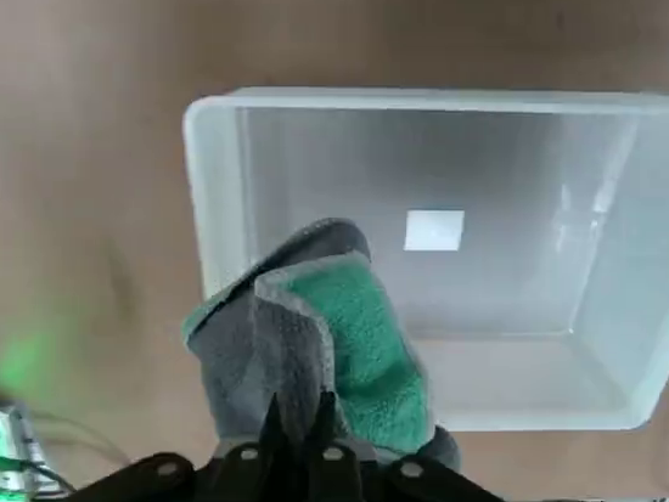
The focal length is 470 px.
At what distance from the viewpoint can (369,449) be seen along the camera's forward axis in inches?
4.53

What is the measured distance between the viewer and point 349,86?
13.19 inches

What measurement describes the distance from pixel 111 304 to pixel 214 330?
0.295 metres

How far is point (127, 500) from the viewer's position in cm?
9.1

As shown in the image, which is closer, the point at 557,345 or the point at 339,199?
the point at 339,199

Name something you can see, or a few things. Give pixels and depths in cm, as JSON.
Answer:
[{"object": "cloth", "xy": [304, 330], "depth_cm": 13.7}]

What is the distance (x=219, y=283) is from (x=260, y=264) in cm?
12.5

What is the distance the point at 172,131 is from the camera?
0.347m

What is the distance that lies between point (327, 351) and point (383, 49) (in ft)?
0.831

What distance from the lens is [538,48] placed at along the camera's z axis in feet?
1.069

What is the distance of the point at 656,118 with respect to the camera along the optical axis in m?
0.339

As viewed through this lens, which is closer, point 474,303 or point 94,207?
point 94,207

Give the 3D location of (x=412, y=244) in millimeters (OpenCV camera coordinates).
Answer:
(66, -5, 398)

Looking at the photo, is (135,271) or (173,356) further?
(173,356)

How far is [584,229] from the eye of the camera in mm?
394

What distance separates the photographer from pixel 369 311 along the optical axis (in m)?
0.166

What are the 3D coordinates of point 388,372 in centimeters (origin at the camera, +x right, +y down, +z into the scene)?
(1.9, 4.3, 16.6)

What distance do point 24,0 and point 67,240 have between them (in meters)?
0.176
